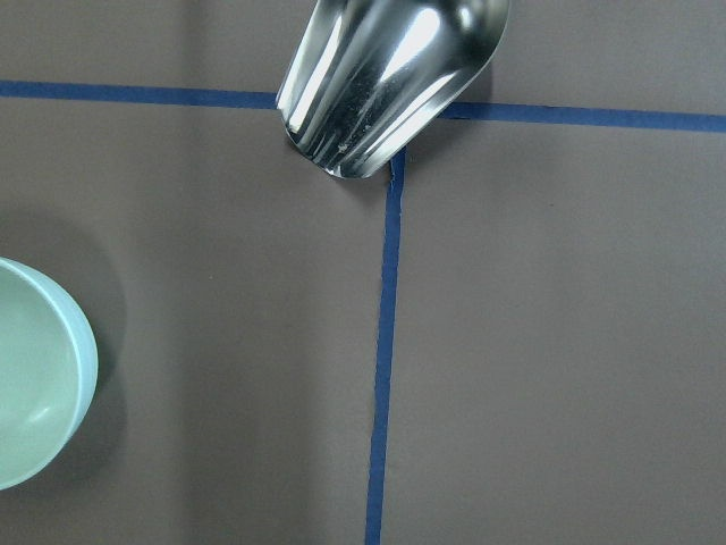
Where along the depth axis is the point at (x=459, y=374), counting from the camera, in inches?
13.1 in
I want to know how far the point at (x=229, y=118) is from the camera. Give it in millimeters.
325 mm
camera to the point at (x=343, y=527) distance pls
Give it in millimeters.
344 mm
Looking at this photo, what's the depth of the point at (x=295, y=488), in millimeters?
343 mm
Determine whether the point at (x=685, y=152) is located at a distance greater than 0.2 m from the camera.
yes
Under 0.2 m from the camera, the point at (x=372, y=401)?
no
